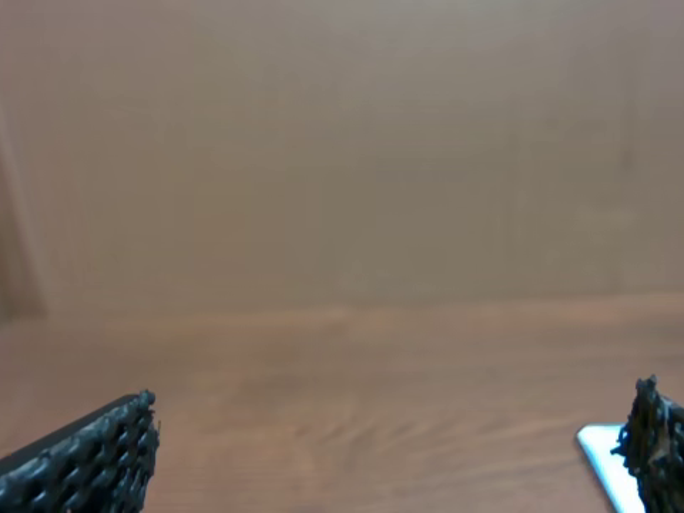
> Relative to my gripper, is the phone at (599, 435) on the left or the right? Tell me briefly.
To reach the phone at (599, 435), the hand has to go right.
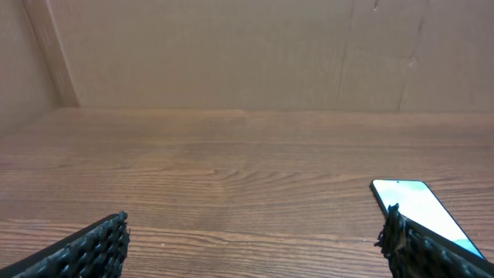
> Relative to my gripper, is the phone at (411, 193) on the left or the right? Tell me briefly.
To reach the phone at (411, 193), the hand has to go right.
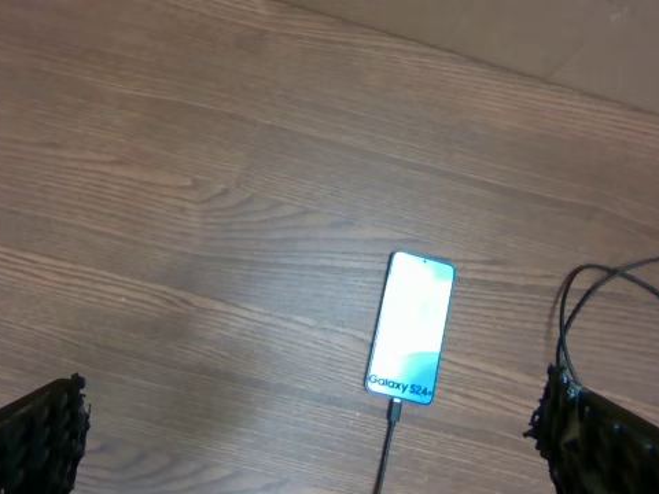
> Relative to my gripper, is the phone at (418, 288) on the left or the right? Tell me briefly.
To reach the phone at (418, 288), the hand has to go right.
